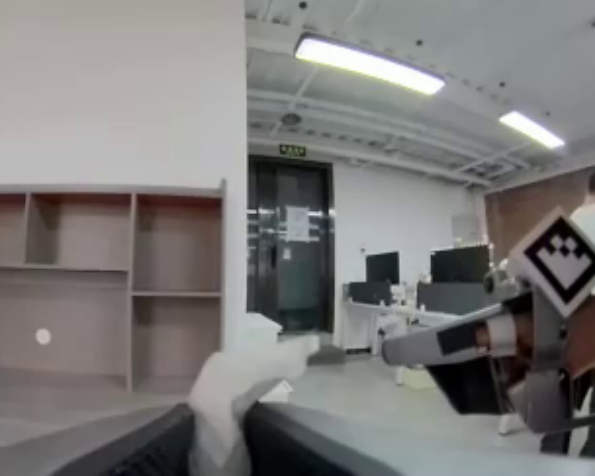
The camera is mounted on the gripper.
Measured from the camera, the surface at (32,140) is 0.70 m away.
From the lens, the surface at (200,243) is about 0.88 m away.
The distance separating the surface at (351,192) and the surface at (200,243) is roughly 3.66 m.
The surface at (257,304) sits 3.68 m from the camera.
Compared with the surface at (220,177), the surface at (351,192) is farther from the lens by 3.37 m.
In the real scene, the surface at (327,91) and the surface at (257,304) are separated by 2.60 m, point to point.
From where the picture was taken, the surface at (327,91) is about 2.99 m away.
